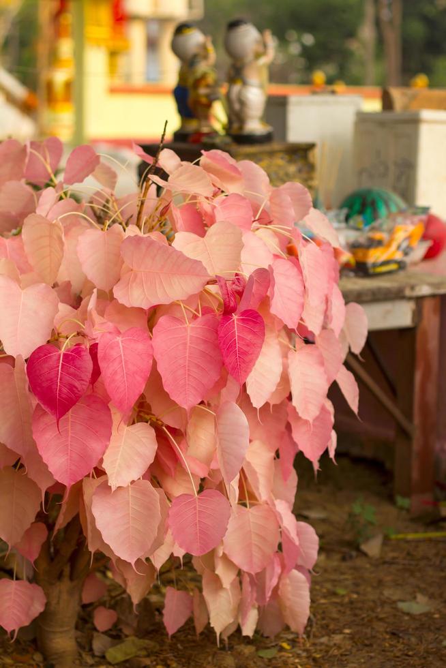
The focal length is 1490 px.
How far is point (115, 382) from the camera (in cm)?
191.0
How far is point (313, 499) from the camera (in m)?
2.873
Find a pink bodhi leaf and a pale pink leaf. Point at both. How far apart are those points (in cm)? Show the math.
Pink bodhi leaf: pixel (157, 274), depth ≈ 194.0 cm
Pale pink leaf: pixel (187, 357), depth ≈ 193.3 cm
Gap across the image ≈ 11.6 cm
Depth gap = 194.0 − 193.3 = 0.7 cm
Total distance = √(gap across the image² + depth gap²) = √(11.6² + 0.7²) = 11.6 cm
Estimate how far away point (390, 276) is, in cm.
275.3
